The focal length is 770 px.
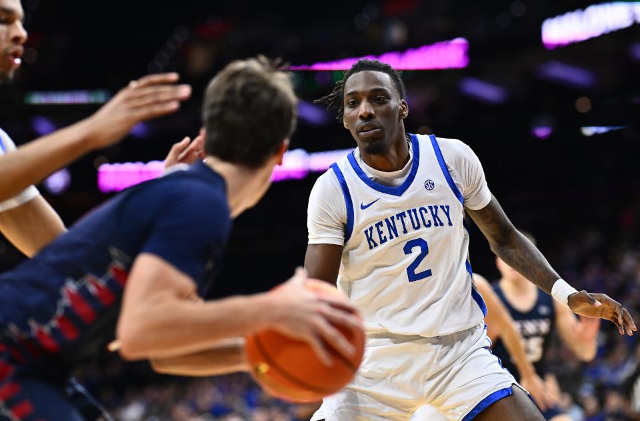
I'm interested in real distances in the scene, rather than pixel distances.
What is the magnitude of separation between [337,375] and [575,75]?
1992cm

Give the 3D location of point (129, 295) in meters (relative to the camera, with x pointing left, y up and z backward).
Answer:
(0.56, -0.25, -2.25)

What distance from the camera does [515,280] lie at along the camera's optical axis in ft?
23.8

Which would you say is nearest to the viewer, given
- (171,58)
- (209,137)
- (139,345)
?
(139,345)

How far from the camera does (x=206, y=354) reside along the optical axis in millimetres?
2826

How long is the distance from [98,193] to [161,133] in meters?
2.95

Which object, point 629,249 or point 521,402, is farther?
point 629,249

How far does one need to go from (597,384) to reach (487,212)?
9289 millimetres

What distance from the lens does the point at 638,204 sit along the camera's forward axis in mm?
18125

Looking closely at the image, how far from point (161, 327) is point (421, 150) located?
2.67 metres

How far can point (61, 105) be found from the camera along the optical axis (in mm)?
23641

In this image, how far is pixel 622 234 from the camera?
17875 millimetres

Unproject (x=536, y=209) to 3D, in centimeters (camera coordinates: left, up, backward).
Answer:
(-628, 4, -2230)

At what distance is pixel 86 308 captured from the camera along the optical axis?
2.50m

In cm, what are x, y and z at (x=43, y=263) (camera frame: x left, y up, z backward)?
(91, -18, -254)

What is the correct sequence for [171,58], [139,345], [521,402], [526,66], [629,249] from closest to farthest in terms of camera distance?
[139,345]
[521,402]
[629,249]
[526,66]
[171,58]

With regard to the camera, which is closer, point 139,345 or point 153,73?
point 139,345

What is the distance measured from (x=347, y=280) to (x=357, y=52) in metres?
19.7

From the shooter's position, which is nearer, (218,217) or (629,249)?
(218,217)

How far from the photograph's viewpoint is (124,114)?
2.65 metres

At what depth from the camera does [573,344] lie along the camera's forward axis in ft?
22.8

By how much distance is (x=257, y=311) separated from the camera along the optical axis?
7.50 feet

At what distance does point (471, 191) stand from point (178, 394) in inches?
682
